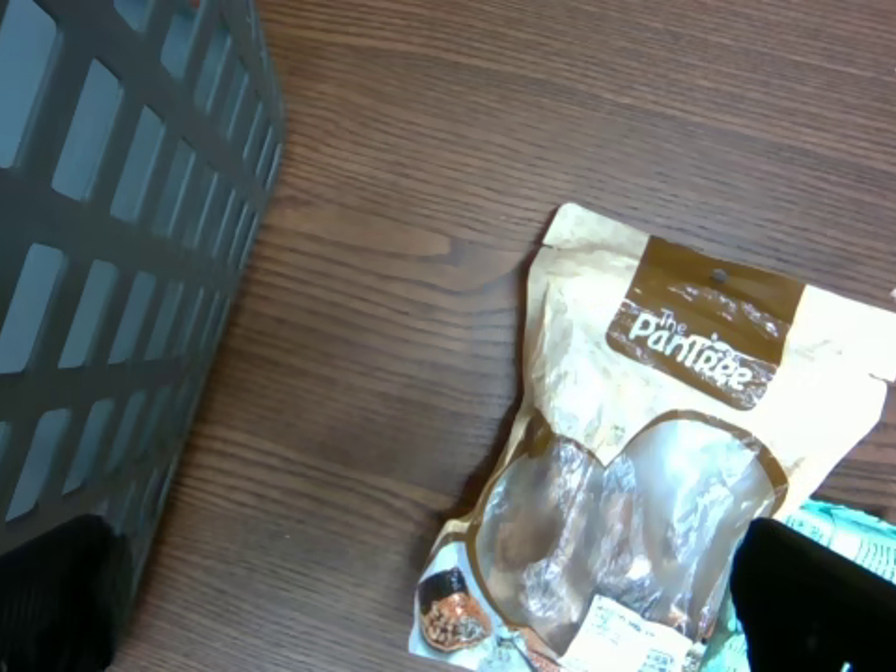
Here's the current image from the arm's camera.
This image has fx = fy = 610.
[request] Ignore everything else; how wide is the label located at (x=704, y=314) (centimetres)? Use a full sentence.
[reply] For the label located at (x=704, y=314), the width is 6.9 cm.
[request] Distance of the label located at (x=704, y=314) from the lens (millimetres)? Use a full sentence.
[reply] In this image, the depth of the label located at (x=704, y=314) is roughly 262 mm.
